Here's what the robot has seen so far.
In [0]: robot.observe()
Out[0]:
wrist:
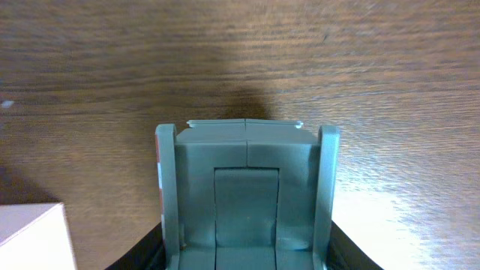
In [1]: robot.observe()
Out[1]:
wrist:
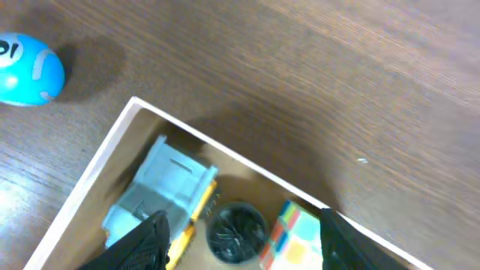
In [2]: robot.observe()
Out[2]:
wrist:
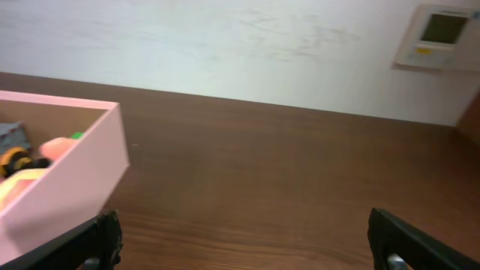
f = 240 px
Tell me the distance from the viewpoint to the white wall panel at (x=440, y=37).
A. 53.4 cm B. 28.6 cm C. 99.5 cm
A
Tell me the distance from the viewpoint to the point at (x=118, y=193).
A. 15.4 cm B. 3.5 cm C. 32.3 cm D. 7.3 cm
C
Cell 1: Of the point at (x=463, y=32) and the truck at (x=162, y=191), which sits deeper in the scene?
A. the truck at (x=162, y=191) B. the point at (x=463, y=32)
B
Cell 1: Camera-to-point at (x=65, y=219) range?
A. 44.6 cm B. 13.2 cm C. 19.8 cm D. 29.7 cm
B
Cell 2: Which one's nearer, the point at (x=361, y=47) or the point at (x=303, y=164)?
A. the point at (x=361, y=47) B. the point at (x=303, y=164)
B
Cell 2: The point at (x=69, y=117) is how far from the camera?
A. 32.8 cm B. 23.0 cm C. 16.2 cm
A
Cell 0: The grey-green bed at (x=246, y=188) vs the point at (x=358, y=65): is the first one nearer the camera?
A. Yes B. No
A
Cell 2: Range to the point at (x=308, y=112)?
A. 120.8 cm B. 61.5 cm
B
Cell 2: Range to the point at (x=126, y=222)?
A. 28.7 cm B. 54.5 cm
A
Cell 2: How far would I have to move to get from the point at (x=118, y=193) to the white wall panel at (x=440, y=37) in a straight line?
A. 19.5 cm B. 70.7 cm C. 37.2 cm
B
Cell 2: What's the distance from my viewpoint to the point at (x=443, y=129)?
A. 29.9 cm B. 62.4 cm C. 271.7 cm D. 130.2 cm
B
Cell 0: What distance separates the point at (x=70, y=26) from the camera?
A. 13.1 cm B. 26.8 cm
A
